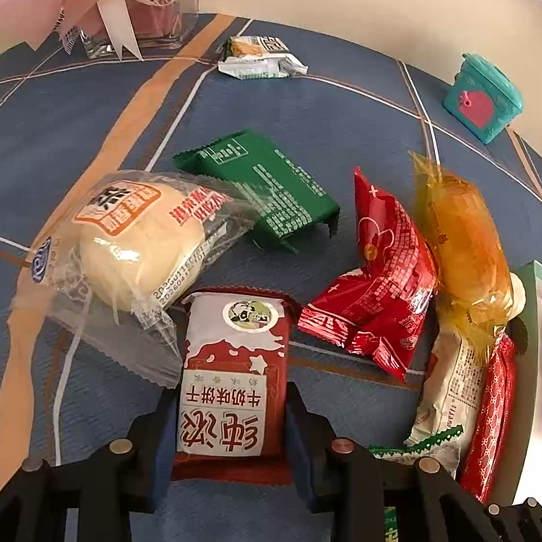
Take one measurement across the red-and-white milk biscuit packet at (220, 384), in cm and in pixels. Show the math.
Actual size ≈ 3.9 cm
Edges: (181, 382), (286, 388)
Size in the image = sqrt((286 - 181)^2 + (388 - 382)^2) = 105 px
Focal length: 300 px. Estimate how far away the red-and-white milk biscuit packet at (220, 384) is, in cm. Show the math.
Depth = focal length * actual size / size in the image = 300 * 3.9 / 105 = 11.1 cm
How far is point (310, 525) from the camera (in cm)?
11.7
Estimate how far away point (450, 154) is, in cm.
18.2
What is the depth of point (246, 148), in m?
0.14
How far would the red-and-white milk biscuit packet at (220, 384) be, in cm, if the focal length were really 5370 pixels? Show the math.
Depth = focal length * actual size / size in the image = 5370 * 3.9 / 105 = 199.5 cm
